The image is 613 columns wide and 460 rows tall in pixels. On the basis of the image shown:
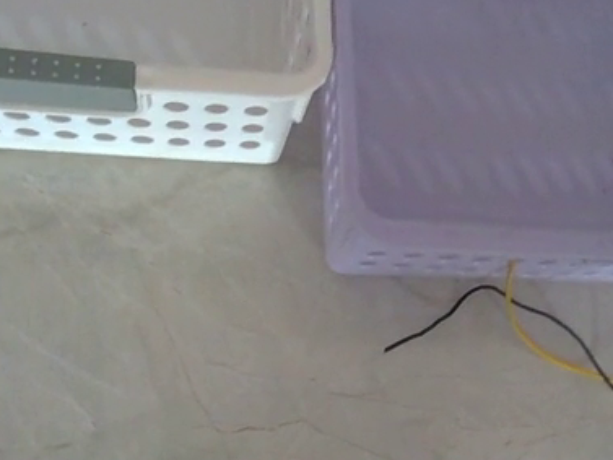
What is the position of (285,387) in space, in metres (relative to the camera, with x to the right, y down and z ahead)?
(-0.009, 0.066, 0.266)

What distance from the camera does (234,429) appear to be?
10.11 inches

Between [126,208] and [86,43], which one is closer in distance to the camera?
[126,208]

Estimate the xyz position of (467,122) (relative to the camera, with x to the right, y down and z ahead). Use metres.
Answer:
(0.082, -0.054, 0.323)

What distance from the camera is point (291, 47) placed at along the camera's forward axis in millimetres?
281

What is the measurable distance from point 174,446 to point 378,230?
4.81 inches

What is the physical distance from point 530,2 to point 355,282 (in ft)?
0.64

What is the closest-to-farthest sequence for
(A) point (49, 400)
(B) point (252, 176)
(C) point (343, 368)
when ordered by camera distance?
(A) point (49, 400) → (C) point (343, 368) → (B) point (252, 176)

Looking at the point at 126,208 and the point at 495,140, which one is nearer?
the point at 126,208

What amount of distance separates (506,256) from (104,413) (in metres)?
0.17

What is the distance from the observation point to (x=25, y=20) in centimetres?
30.2

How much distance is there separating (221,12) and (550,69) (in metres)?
0.17

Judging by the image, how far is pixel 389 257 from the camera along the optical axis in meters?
0.26

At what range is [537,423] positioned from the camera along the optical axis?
277mm

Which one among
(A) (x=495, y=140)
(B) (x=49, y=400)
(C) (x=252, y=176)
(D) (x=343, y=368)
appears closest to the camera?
(B) (x=49, y=400)

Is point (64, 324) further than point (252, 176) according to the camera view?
No

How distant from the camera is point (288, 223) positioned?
0.29 metres

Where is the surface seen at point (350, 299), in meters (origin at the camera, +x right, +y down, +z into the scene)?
(0.020, 0.031, 0.283)

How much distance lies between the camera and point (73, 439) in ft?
0.81

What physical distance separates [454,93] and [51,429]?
0.24 metres

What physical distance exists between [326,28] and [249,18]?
101mm

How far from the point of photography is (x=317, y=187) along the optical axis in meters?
0.30

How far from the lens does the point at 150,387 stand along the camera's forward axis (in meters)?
0.26
